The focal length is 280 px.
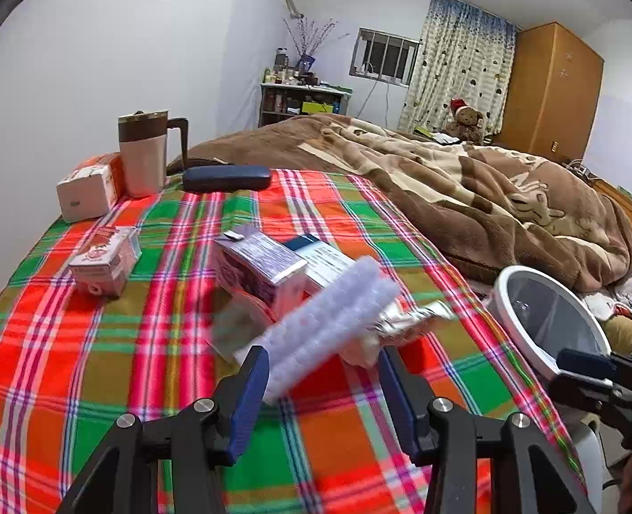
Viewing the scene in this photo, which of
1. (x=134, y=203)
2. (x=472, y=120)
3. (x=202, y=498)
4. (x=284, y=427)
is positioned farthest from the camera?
(x=472, y=120)

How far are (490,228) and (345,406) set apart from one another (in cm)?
60.2

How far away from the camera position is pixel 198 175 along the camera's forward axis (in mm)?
403

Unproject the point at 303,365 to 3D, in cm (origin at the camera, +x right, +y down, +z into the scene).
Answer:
(-0.7, 6.1, 14.7)

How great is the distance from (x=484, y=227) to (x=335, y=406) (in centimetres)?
60.2

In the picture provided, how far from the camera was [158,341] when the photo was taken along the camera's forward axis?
182 mm

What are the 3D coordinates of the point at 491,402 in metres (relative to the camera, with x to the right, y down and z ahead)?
(0.144, 0.116, 0.170)

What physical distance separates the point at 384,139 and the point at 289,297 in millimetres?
1200

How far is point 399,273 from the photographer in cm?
29.8

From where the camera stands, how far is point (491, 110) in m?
1.937

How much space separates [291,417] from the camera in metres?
0.154

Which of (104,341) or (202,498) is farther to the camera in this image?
(104,341)

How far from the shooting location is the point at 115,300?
0.666 ft

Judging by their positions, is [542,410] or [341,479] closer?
[341,479]

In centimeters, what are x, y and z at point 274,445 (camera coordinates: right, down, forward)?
(-2.6, 11.2, 13.6)

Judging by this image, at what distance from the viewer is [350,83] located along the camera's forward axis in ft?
7.401

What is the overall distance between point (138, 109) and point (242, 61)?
104.4cm

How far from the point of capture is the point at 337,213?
400 mm

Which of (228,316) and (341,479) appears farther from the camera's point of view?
(228,316)

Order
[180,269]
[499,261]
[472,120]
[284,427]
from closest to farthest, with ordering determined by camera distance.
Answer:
[284,427] → [180,269] → [499,261] → [472,120]

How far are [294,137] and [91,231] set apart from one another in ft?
2.162

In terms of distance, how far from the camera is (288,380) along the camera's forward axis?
0.143m

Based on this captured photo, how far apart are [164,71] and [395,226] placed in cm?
134.2
